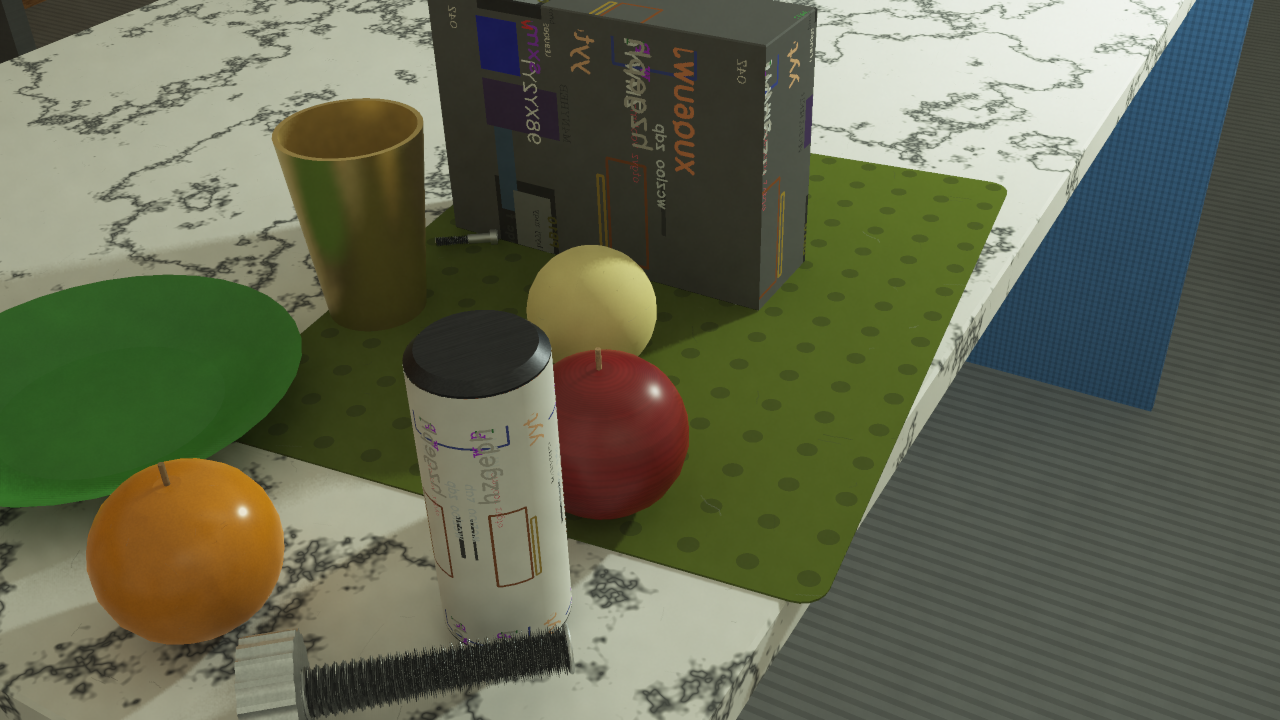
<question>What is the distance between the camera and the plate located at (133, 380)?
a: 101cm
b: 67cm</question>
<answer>b: 67cm</answer>
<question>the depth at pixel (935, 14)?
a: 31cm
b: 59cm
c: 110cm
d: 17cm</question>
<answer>c: 110cm</answer>
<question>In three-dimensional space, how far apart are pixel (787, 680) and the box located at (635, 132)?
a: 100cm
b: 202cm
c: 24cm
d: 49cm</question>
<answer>a: 100cm</answer>
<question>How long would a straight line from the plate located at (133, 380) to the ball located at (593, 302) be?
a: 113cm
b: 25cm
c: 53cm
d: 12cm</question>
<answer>b: 25cm</answer>
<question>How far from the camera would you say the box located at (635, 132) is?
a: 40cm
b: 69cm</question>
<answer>b: 69cm</answer>
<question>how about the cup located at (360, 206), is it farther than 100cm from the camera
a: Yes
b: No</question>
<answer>b: No</answer>
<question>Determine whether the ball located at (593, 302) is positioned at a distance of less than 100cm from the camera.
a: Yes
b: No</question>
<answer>a: Yes</answer>
